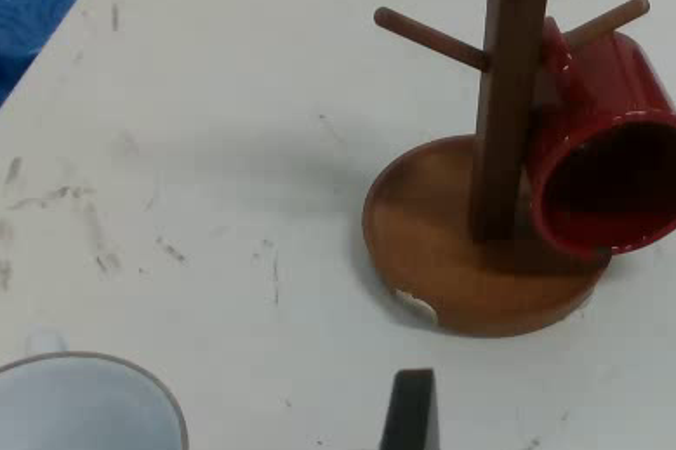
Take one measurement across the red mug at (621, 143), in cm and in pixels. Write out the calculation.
Physical size ≈ 11.5 cm
Endpoints: (605, 253), (636, 43)
Size in the image = √((636 − 605)² + (253 − 43)²) = 212 px
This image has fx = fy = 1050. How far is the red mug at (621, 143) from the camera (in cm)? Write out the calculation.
Distance = focal length × physical size / size in the image = 1050 × 11.5 / 212 = 57.0 cm
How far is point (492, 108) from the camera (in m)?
0.53
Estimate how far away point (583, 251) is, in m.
0.57
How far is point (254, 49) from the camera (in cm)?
72.6
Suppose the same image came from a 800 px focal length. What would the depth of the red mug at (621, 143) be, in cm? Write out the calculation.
Distance = focal length × physical size / size in the image = 800 × 11.5 / 212 = 43.4 cm
